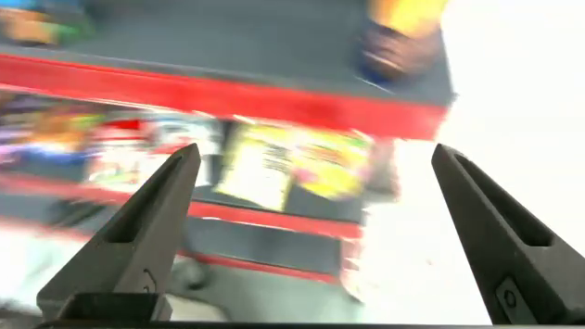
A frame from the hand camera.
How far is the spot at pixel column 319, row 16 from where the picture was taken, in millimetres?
Approx. 344 mm
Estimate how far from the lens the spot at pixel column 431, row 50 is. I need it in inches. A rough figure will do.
Approx. 13 in
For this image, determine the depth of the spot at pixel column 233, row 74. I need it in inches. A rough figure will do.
Approx. 12 in
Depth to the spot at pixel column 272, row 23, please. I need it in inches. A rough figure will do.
Approx. 13 in
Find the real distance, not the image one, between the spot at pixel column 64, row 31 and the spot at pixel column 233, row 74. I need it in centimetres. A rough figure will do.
Approx. 19 cm
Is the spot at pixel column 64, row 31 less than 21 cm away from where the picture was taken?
No
